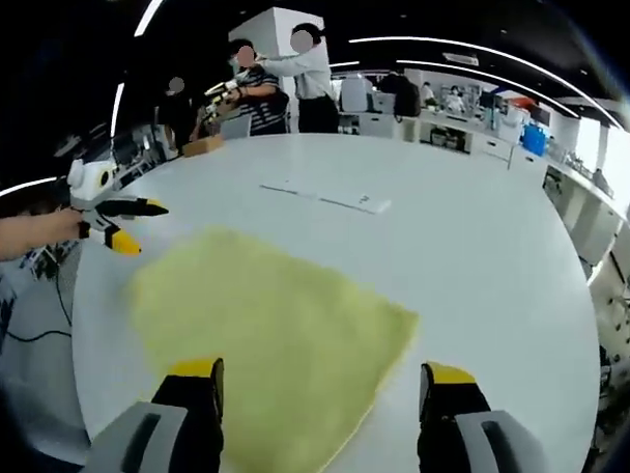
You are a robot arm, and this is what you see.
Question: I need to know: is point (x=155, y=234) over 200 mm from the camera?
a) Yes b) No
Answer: a

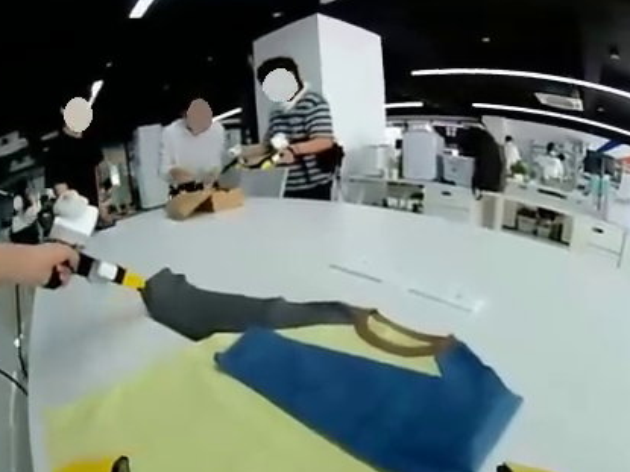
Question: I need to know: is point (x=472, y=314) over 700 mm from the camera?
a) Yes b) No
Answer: b

